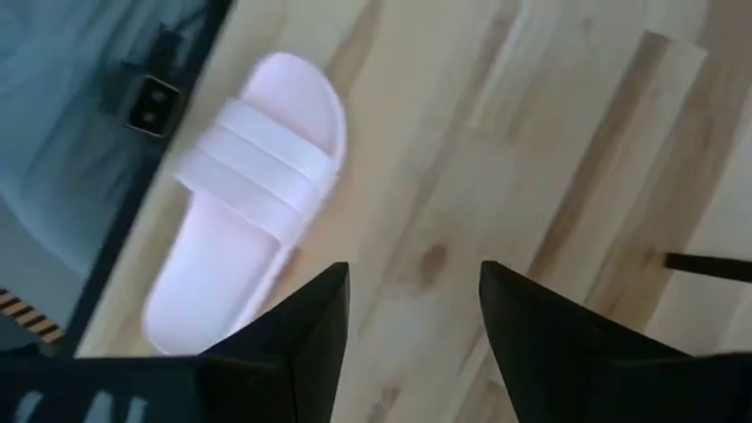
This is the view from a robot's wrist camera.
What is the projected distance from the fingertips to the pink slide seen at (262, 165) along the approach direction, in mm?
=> 163 millimeters along the approach axis.
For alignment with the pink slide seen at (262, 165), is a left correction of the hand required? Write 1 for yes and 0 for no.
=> 1
